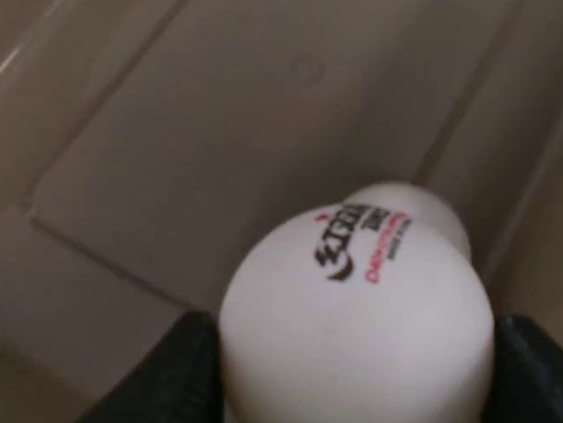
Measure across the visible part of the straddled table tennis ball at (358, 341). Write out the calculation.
Actual size ≈ 3.7 cm
Opposite edges: (222, 341), (491, 341)
Size in the image = 491 - 222 = 269 px
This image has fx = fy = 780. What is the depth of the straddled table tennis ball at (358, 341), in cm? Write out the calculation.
Distance from the camera = focal length · actual size / size in the image = 780 · 3.7 / 269 = 10.7 cm
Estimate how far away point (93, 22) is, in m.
0.27
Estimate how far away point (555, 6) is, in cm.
28.7
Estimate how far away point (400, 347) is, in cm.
10.1
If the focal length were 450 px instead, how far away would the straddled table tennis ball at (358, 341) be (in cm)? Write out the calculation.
Distance from the camera = focal length · actual size / size in the image = 450 · 3.7 / 269 = 6.2 cm
